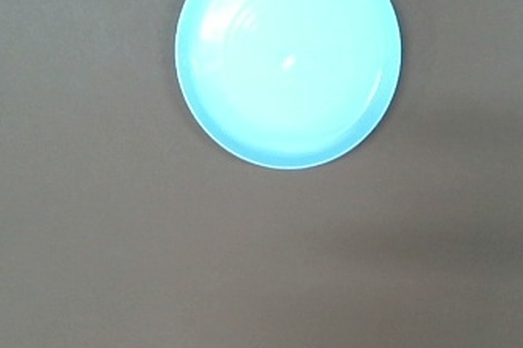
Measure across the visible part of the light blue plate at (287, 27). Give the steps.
Actual size ≈ 18.5 cm
Edge pixels: (176, 50), (400, 50)
Apparent size = 400 - 176 = 224 px
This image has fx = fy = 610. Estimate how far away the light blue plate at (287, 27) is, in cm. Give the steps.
Distance from the camera = focal length · actual size / apparent size = 610 · 18.5 / 224 = 50.4 cm
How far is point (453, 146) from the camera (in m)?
0.537
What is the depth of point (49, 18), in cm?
50.5
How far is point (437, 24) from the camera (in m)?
0.507
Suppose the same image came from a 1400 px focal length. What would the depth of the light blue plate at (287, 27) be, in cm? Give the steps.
Distance from the camera = focal length · actual size / apparent size = 1400 · 18.5 / 224 = 115.6 cm
